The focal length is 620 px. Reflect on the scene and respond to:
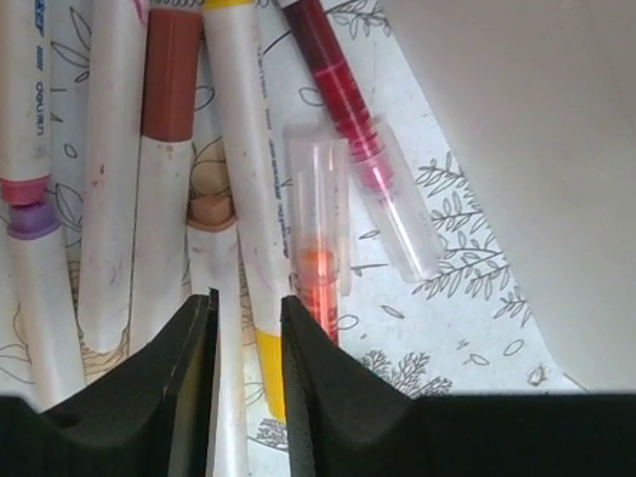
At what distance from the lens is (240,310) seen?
0.564ft

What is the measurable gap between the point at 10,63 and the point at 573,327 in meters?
0.160

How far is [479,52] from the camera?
131 millimetres

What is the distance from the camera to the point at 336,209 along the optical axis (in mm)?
166

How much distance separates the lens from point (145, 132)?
0.472ft

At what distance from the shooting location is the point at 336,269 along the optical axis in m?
0.172

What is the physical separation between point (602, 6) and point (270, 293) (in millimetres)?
103

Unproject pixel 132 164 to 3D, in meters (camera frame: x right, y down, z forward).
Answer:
(-0.045, -0.018, 0.144)

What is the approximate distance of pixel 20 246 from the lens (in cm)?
14.2

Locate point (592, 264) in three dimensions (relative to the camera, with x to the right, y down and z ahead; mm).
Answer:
(61, 6, 144)

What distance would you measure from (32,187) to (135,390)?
76 mm

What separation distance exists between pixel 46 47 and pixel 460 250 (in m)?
0.127

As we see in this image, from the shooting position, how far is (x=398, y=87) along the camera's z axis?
16.7 centimetres

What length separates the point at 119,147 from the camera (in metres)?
0.140

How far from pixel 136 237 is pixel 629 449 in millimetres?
133

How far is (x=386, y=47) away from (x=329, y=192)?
0.041m

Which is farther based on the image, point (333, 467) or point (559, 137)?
point (559, 137)

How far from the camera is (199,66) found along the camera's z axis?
0.150 meters

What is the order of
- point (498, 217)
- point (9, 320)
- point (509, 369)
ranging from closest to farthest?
point (9, 320) → point (498, 217) → point (509, 369)

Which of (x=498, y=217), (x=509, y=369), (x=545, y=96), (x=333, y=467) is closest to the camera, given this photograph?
(x=333, y=467)

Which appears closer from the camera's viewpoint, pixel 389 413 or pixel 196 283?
pixel 389 413

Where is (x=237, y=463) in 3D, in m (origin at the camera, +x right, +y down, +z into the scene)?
(-0.024, 0.066, 0.181)
